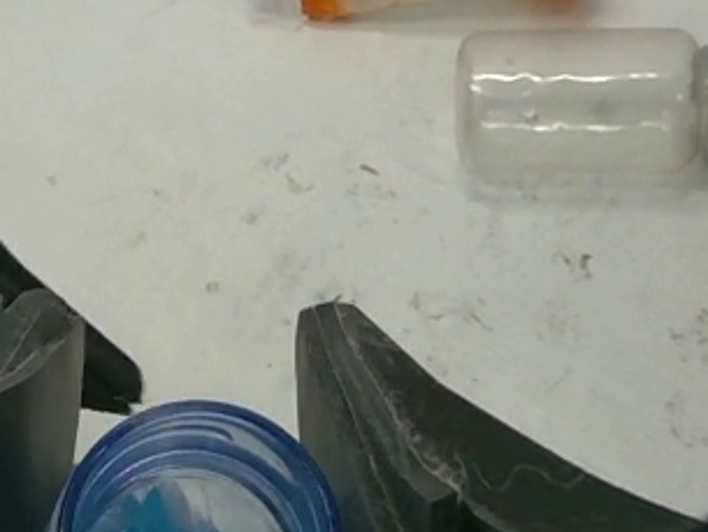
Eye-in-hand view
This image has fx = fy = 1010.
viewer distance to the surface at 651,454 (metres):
0.469
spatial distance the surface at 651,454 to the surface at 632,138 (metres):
0.152
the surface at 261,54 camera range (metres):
0.628
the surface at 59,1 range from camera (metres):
0.684
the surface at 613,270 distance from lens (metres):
0.518
